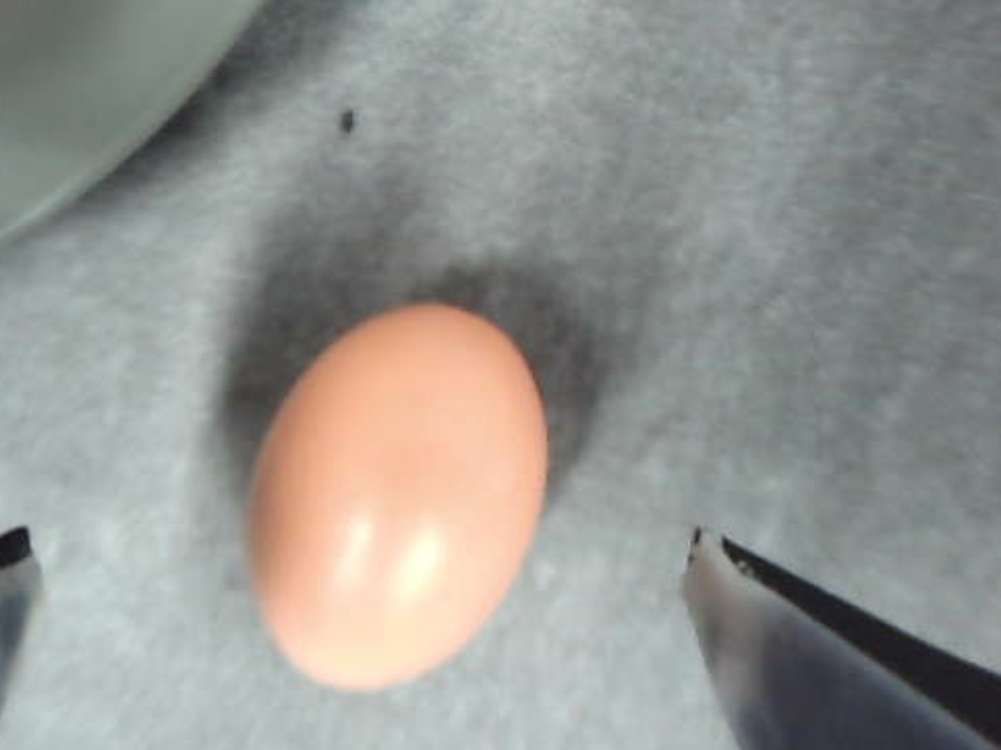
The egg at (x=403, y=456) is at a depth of 0.134 meters.
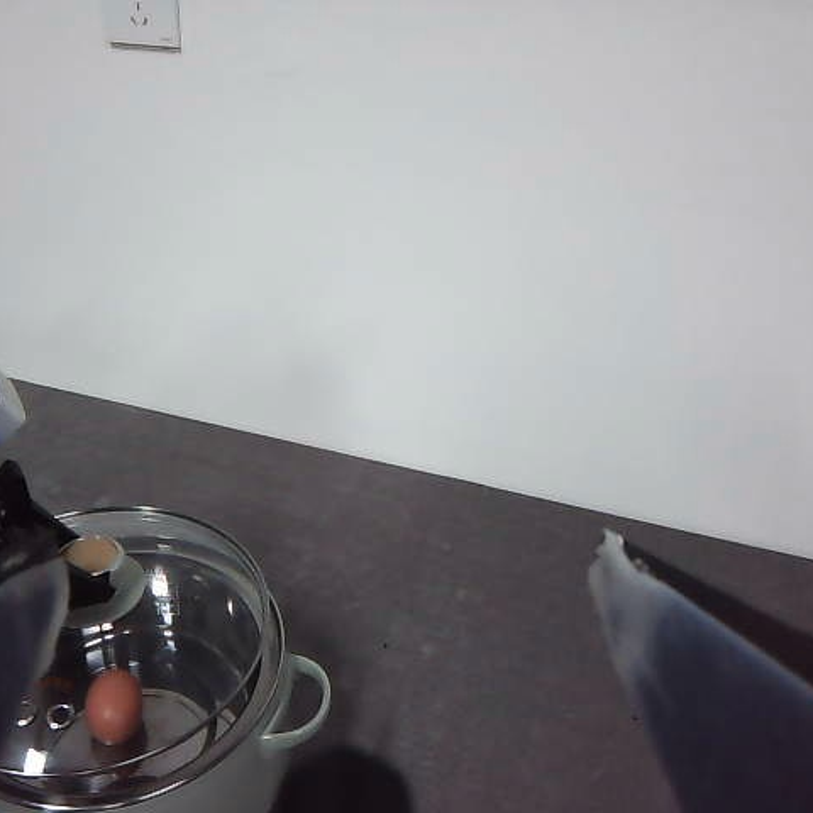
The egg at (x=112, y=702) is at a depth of 0.528 meters.
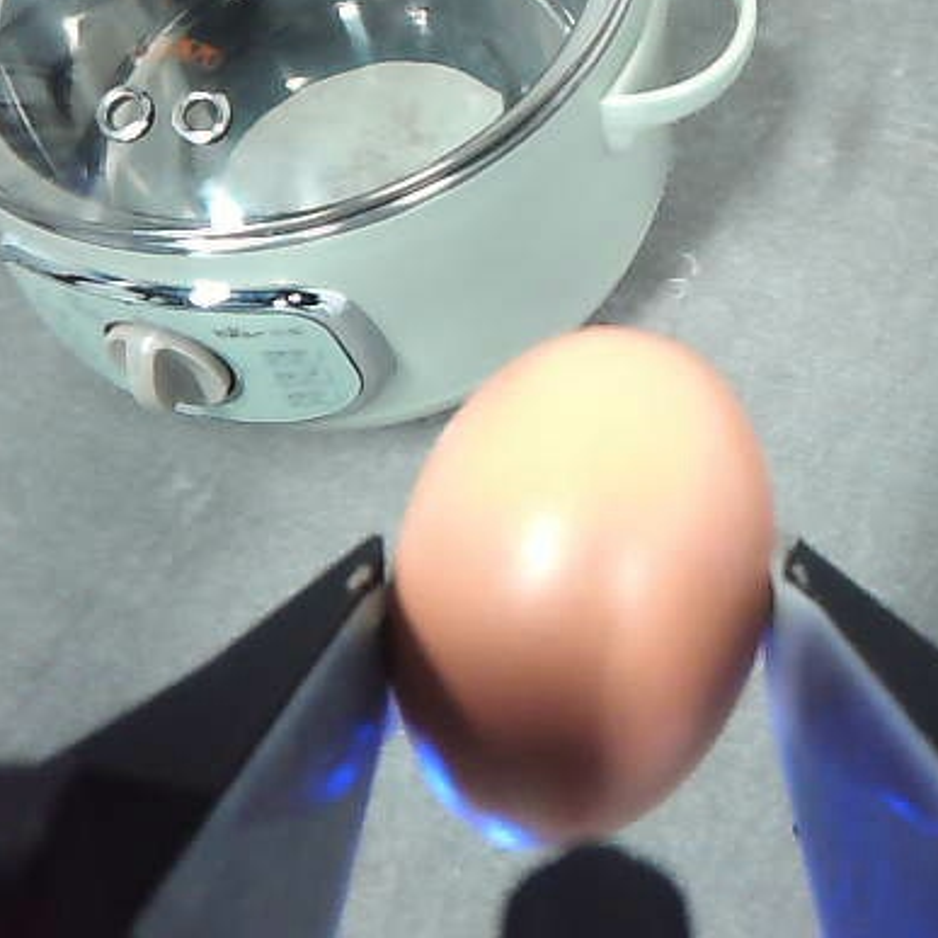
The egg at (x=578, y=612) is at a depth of 0.103 meters.
